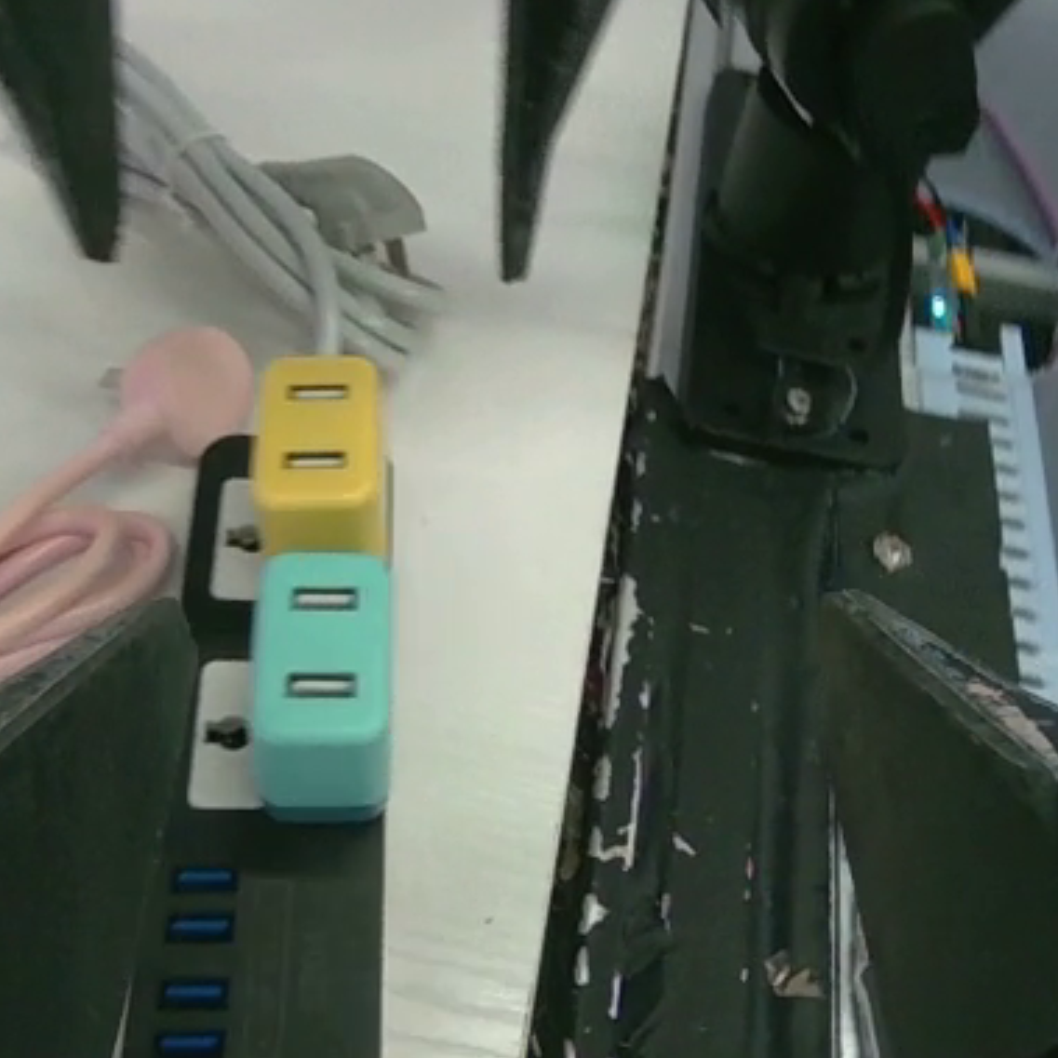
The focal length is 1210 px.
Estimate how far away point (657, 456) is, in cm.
36.6
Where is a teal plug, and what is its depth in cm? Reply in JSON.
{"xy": [322, 612], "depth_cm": 22.9}
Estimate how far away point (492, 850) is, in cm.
28.6
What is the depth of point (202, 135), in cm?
37.6
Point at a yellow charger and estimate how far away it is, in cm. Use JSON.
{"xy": [314, 439], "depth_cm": 25.1}
